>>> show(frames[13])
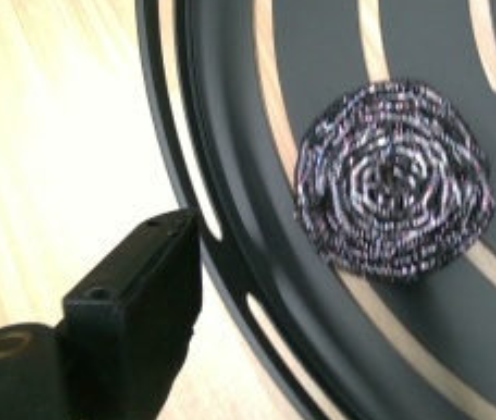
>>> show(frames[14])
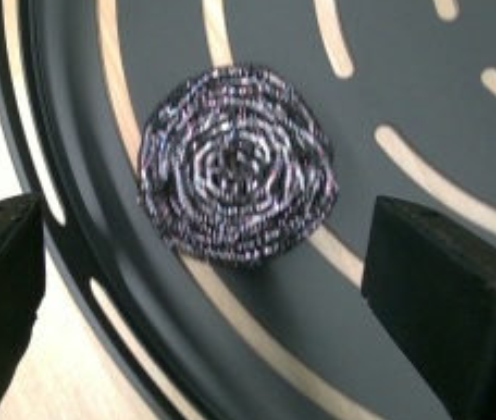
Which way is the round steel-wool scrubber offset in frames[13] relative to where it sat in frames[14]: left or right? right
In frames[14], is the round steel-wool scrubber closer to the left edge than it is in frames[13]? yes
